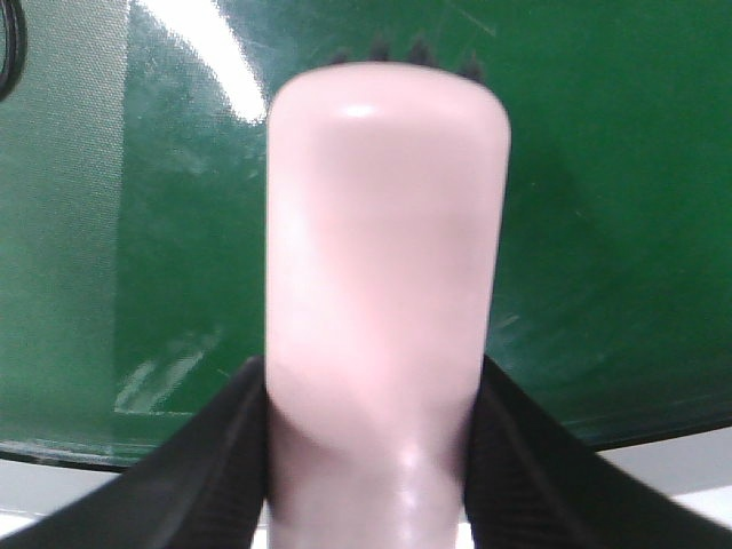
If you measured straight from the spot at pixel x=590, y=520 to the spot at pixel x=652, y=255 with a ruler, what would you get? 0.188 m
Does the spot at pixel x=158, y=189 fall at a range of less than 0.1 m from the camera? Write 1 for yes and 0 for no. 0
How distant is the spot at pixel x=365, y=530 from the spot at pixel x=109, y=320? 0.188 m
In this picture, how far from the camera is the spot at pixel x=456, y=512? 0.105 m
